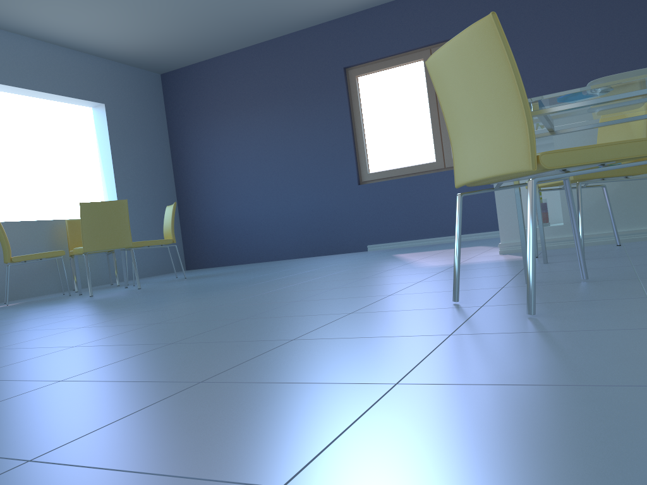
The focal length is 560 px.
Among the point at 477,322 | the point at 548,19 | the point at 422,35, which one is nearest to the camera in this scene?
the point at 477,322

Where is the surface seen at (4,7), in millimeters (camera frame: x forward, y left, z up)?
(4780, 2719, 2002)

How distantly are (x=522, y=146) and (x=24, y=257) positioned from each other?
4241 mm

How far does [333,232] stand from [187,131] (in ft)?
7.66

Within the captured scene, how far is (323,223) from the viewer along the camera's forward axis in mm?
6200

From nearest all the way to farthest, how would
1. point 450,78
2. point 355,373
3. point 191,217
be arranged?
1. point 355,373
2. point 450,78
3. point 191,217

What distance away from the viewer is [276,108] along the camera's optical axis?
636 cm

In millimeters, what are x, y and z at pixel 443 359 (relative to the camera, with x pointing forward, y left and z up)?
(995, -214, -207)

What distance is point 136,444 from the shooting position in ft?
2.46

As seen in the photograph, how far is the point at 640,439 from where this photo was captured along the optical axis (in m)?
0.57

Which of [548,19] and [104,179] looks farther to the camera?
[104,179]

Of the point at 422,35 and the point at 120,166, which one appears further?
the point at 120,166

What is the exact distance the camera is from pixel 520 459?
0.56 meters

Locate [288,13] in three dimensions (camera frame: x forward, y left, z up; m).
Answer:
(5.67, 0.35, 2.32)

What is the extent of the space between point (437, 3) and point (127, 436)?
5.55 metres

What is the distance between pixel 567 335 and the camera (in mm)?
1054

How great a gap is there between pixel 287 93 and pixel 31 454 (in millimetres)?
5860

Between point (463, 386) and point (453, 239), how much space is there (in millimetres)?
4873

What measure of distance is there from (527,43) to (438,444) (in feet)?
17.3

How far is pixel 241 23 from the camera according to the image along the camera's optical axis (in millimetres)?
5754

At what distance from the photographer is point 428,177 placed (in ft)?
18.5

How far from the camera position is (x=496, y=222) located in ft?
17.6

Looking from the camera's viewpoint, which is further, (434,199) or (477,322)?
(434,199)
